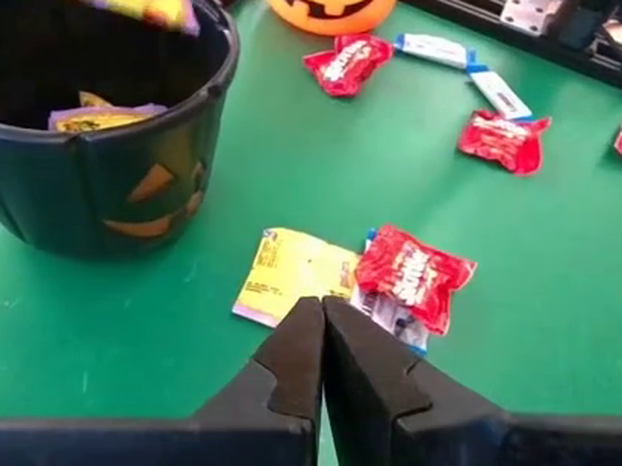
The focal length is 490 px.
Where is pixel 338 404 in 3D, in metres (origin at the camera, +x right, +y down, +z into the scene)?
(0.005, 0.030, 0.087)

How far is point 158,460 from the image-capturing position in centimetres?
3.5

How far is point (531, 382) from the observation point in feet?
1.097

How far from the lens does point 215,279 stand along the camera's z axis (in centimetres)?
33.3

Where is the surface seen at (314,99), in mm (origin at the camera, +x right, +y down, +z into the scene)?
(2, -128, 472)

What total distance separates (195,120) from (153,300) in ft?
0.430

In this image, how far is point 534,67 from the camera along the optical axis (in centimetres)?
58.4

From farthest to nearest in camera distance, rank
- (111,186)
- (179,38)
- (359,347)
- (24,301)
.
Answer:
(179,38)
(24,301)
(111,186)
(359,347)

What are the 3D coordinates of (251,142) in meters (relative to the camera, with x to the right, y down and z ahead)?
(-0.051, -0.077, 0.421)

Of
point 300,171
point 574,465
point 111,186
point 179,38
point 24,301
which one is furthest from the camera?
point 300,171

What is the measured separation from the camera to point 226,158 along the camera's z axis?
1.328 feet

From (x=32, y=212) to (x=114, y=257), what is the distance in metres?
0.063

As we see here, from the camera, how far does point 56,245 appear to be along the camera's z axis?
28.4cm

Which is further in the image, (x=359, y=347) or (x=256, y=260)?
(x=256, y=260)

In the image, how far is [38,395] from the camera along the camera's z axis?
265 mm

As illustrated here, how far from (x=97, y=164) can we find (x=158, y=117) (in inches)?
1.41

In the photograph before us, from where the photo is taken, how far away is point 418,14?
24.13 inches

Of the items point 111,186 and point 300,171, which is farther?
point 300,171

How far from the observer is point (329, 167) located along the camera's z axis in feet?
1.378

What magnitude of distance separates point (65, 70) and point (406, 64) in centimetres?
34.6

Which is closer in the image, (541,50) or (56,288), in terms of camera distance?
(56,288)

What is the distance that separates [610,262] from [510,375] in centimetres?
15.6

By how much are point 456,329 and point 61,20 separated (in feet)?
1.127
